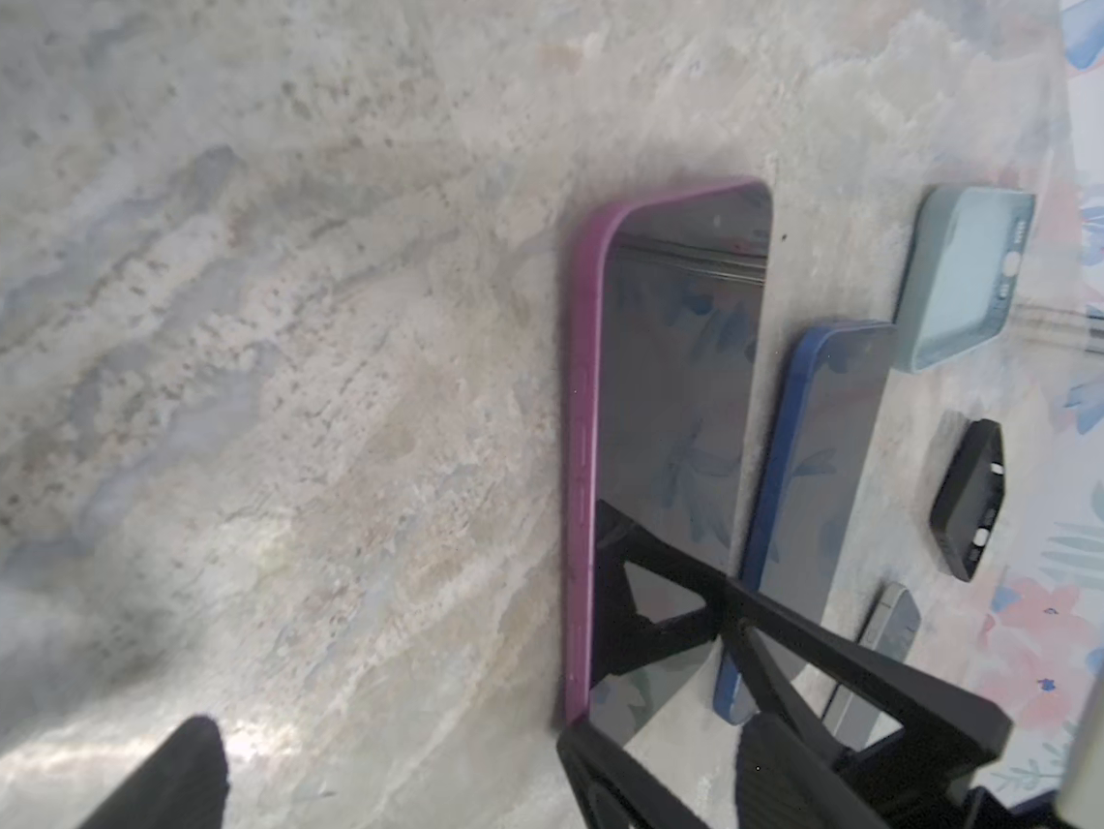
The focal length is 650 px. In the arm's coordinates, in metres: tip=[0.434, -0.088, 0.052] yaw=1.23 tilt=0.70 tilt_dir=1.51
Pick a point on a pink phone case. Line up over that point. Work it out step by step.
Pink phone case: pixel (596, 234)
Where the gripper would land: (341, 615)
Gap right in the picture ≈ 0.055 m
Gap up in the picture ≈ 0.064 m
Picture right, in the arm's axes = (cos(yaw), sin(yaw)) = (cos(1.23), sin(1.23)) = (0.334, 0.942)
Picture up, in the arm's axes = (-sin(yaw), cos(yaw)) = (-0.942, 0.334)
Move = gap right · picture right + gap up · picture up = 0.055 · (0.334, 0.942) + 0.064 · (-0.942, 0.334) = (-0.042, 0.073) m
Goal = tip + move = (0.434, -0.088) + (-0.042, 0.073) = (0.392, -0.015) m
Distance to move = √((-0.042)² + 0.073²) = 0.084 m
Lined up before the move (within 0.02 m)? 0.084 ≥ 0.02, so no
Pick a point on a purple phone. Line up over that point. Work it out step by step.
Purple phone: pixel (673, 251)
Where the gripper would land: (341, 615)
Gap right in the picture ≈ 0.081 m
Gap up in the picture ≈ 0.059 m
Picture right, in the arm's axes = (cos(yaw), sin(yaw)) = (cos(1.23), sin(1.23)) = (0.334, 0.942)
Picture up, in the arm's axes = (-sin(yaw), cos(yaw)) = (-0.942, 0.334)
Move = gap right · picture right + gap up · picture up = 0.081 · (0.334, 0.942) + 0.059 · (-0.942, 0.334) = (-0.029, 0.096) m
Goal = tip + move = (0.434, -0.088) + (-0.029, 0.096) = (0.405, 0.008) m
Distance to move = √((-0.029)² + 0.096²) = 0.100 m
Lined up before the move (within 0.02 m)? 0.100 ≥ 0.02, so no
